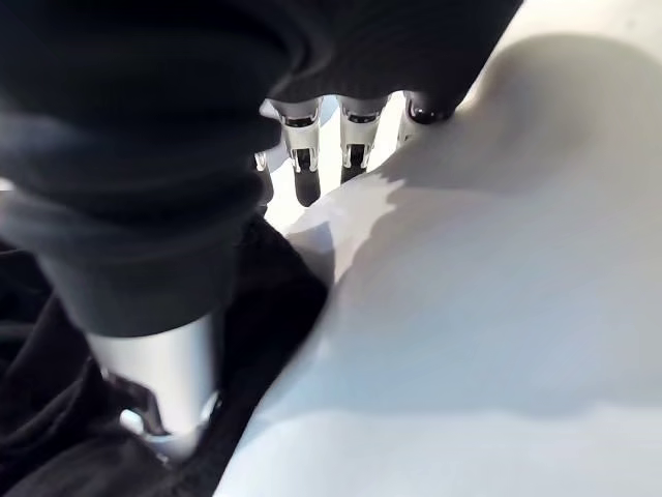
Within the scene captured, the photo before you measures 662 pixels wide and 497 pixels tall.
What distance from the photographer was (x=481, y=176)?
90 mm

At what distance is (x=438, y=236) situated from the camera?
0.085 metres

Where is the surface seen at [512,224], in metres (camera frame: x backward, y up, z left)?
(-0.080, 0.010, -0.048)

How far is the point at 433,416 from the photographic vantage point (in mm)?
67

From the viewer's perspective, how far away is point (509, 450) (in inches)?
2.41

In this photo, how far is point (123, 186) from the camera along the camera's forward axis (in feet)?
0.158

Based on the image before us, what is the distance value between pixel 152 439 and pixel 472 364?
0.079 meters

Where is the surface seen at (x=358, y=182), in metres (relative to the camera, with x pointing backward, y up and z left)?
(-0.113, 0.028, -0.015)

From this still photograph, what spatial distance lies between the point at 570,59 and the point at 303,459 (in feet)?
0.420

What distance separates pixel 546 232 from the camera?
0.249 ft

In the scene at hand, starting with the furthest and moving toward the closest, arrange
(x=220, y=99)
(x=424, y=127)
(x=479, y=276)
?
(x=424, y=127) → (x=479, y=276) → (x=220, y=99)

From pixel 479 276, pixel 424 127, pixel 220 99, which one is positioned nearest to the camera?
pixel 220 99

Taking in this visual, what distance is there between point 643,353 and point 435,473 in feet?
0.148

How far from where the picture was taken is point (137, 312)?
61mm

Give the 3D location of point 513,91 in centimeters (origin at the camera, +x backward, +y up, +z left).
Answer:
(-9.9, 5.2, -6.0)

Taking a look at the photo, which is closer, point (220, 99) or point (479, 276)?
point (220, 99)

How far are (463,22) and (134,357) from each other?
0.322 ft

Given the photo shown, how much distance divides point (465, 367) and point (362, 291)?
0.096ft

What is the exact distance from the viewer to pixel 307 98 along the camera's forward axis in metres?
0.089

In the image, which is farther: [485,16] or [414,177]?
[414,177]

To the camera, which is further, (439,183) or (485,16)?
(439,183)

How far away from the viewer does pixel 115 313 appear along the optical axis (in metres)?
0.060

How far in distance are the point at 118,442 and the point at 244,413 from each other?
0.181 feet
